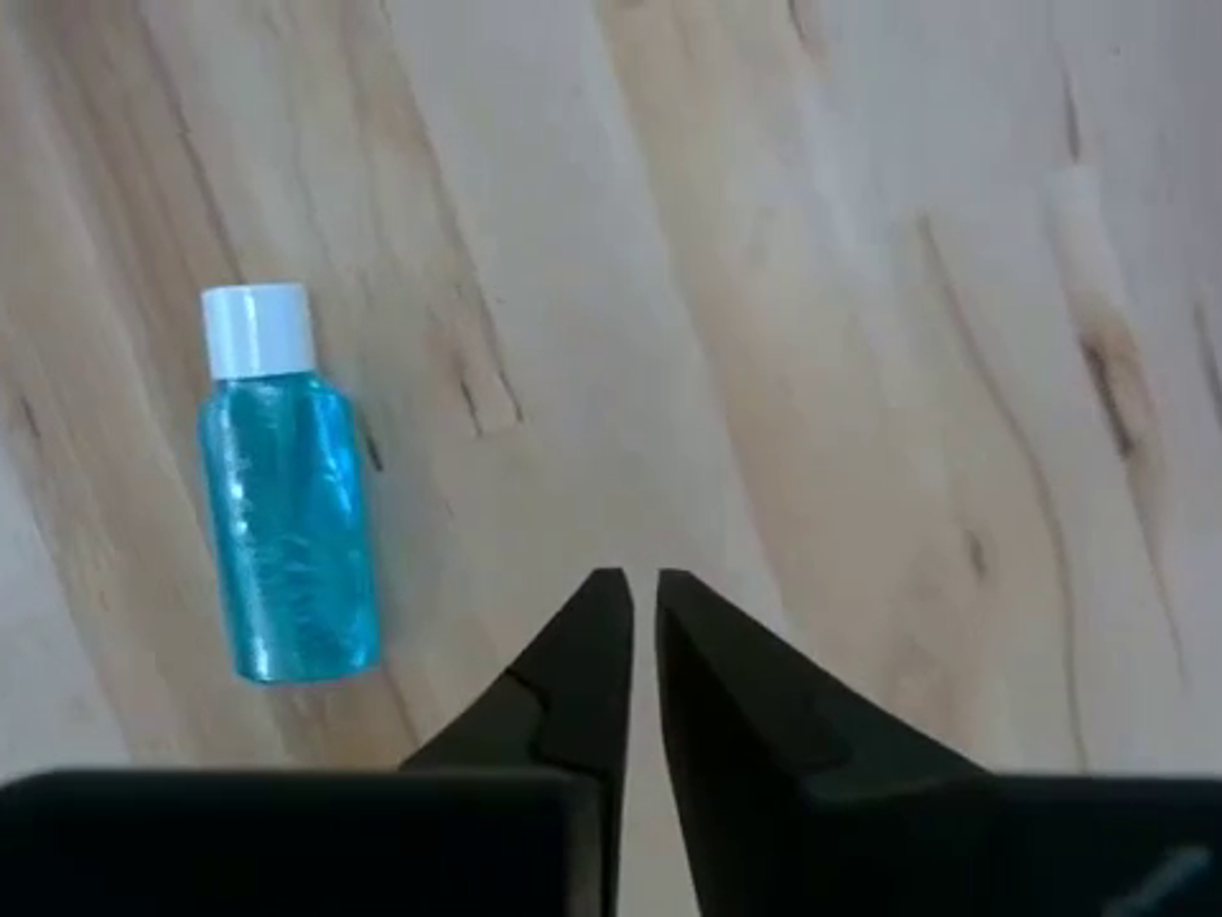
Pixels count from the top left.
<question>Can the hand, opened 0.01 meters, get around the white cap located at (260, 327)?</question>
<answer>No</answer>
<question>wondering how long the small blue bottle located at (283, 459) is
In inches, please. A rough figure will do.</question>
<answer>I'd say 4 inches.</answer>
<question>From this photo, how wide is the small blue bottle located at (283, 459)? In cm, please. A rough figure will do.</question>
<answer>roughly 3 centimeters</answer>
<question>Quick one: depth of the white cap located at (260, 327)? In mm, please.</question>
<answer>It's 178 millimeters away.</answer>
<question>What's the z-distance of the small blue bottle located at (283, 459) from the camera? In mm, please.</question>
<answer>Roughly 183 millimeters from the viewpoint.</answer>
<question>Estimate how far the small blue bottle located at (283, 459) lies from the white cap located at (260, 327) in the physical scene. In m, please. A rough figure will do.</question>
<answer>Best guess: 0.03 meters.</answer>
